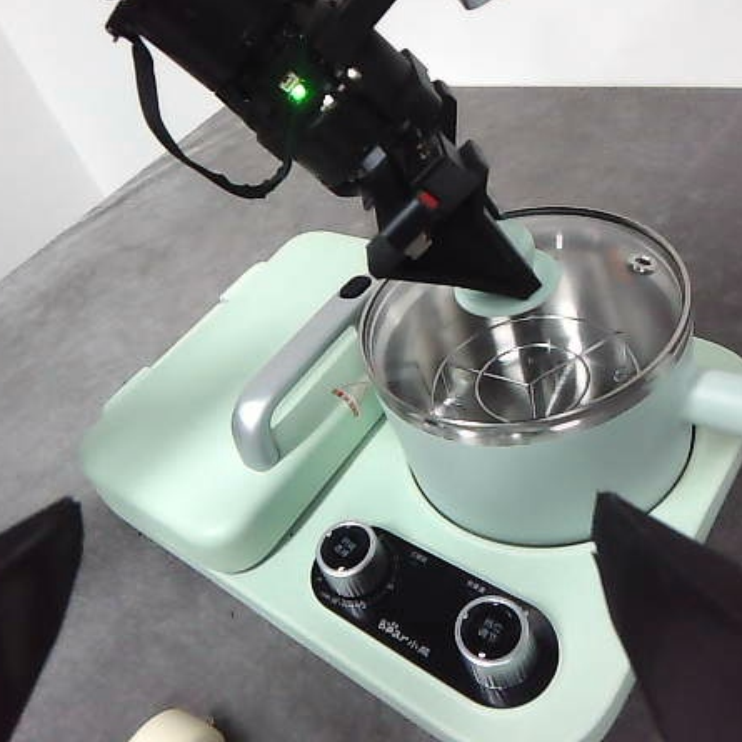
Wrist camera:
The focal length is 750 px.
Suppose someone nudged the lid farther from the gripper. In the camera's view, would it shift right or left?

right

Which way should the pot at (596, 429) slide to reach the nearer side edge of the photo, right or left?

right

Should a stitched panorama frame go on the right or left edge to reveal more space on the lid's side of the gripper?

right

